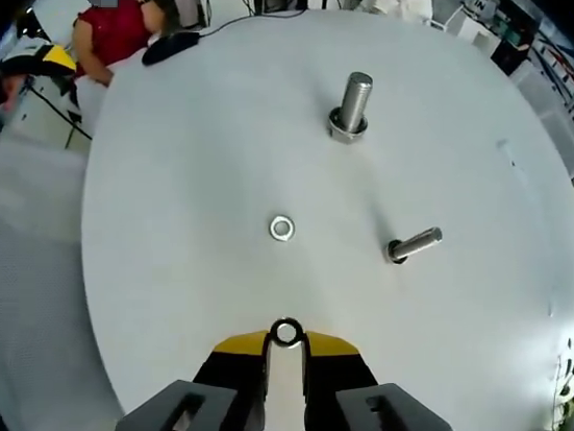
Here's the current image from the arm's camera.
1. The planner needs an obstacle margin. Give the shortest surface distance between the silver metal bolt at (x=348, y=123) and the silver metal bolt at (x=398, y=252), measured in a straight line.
9 centimeters
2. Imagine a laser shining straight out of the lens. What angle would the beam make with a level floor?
71°
